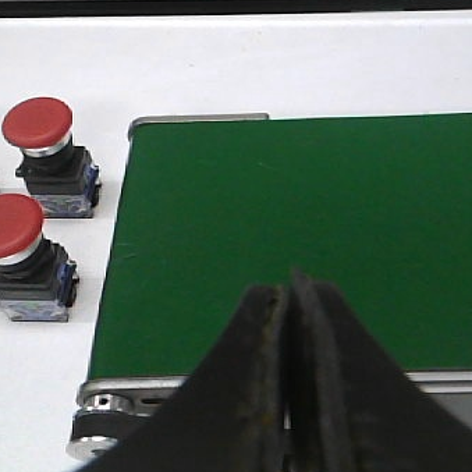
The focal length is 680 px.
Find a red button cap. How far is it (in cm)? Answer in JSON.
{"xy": [35, 124], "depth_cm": 37.7}
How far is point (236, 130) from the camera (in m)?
0.378
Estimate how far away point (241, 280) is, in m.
0.317
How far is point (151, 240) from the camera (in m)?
0.333
